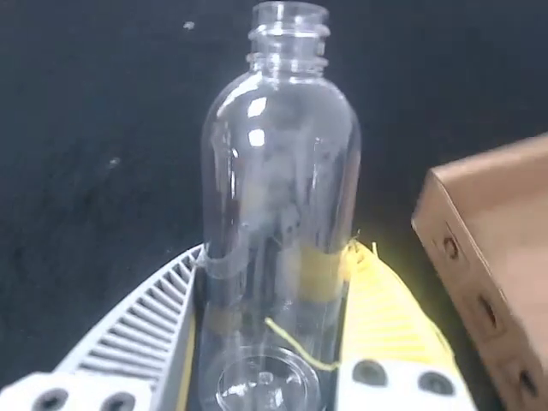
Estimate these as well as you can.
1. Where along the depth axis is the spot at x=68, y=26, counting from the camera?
16.7 in
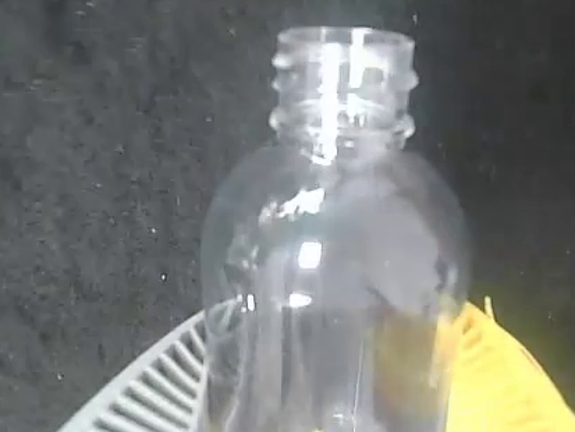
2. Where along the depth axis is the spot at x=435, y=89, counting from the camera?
6.3 in
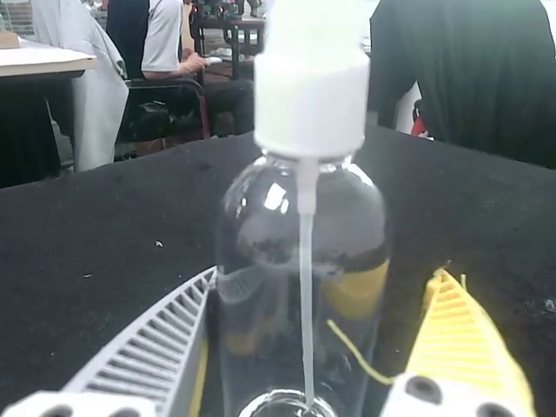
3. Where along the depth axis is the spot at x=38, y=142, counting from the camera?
46.5 in
